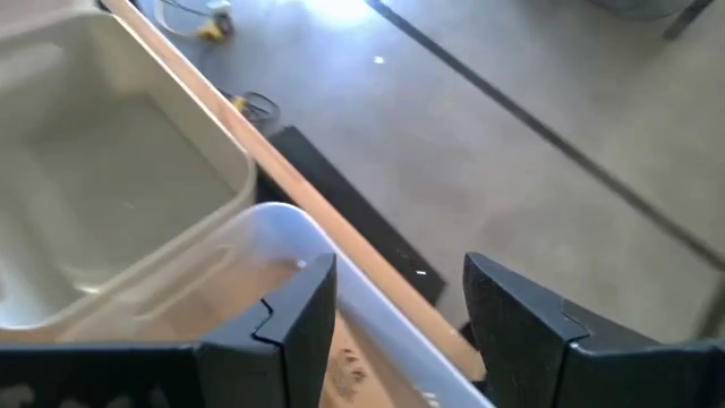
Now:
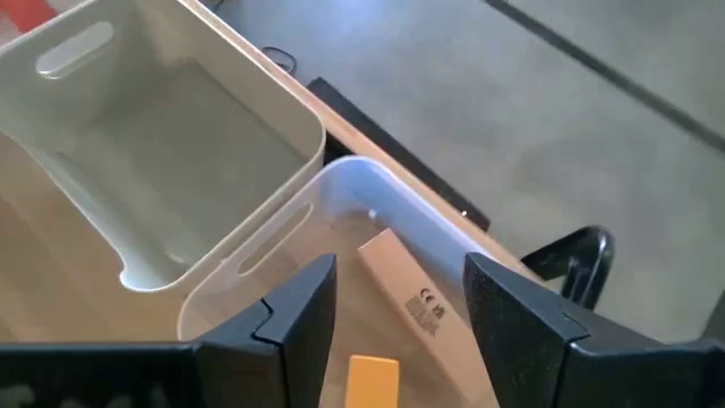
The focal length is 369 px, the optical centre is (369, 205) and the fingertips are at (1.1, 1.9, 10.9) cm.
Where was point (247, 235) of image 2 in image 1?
[149, 272]
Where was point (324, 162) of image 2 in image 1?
[252, 204]
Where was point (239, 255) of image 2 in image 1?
[137, 294]
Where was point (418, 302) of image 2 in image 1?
[337, 363]
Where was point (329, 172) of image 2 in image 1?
[253, 215]
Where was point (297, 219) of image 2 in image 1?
[213, 260]
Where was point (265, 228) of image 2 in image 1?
[170, 267]
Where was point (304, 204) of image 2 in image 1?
[221, 246]
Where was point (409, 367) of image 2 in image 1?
out of view
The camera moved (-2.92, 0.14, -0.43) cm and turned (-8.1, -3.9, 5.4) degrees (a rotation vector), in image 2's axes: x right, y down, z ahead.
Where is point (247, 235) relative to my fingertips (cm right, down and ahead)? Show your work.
Same point in image 1: (149, 272)
Lens distortion: small
Without the rotation = (149, 272) rotated by (8.1, 3.9, -5.4) degrees = (190, 236)
Parallax in x = 190 - 247 = -57 px
Pixels from centre = 190 - 369 = -179 px
Depth = (focal length * move right - pixels from centre * move ahead) / parallax = (369 * (-2.92) - (-179) * (-0.43)) / (-57) = (-1077.48 - 76.97) / (-57) = -1154.45 / (-57) = 20.3 cm
Right of the camera = (x - centre x) * depth / focal length = (247 - 369) * 20.3 / 369 = -6.7 cm
Down from the camera = (y - centre y) * depth / focal length = (235 - 205) * 20.3 / 369 = 1.7 cm
Offset = (right, down, depth) - fingertips = (-6.7, 1.7, 20.3) - (1.1, 1.9, 10.9) = (-7.8, -0.2, 9.4) cm
If I closed now, would that point be between the fingertips? no
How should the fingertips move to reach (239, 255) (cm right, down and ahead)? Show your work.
Same point in image 1: (137, 294)
Lens distortion: small
Without the rotation = (137, 294) rotated by (8.1, 3.9, -5.4) degrees = (182, 257)
Parallax in x = 182 - 239 = -57 px
Pixels from centre = 182 - 369 = -187 px
Depth = (focal length * move right - pixels from centre * move ahead) / parallax = (369 * (-2.92) - (-187) * (-0.43)) / (-57) = (-1077.48 - 80.41) / (-57) = -1157.89 / (-57) = 20.3 cm
Right of the camera = (x - centre x) * depth / focal length = (239 - 369) * 20.3 / 369 = -7.2 cm
Down from the camera = (y - centre y) * depth / focal length = (255 - 205) * 20.3 / 369 = 2.8 cm
Offset = (right, down, depth) - fingertips = (-7.2, 2.8, 20.3) - (1.1, 1.9, 10.9) = (-8.3, 0.9, 9.4) cm
If I closed now, would that point be between the fingertips? no
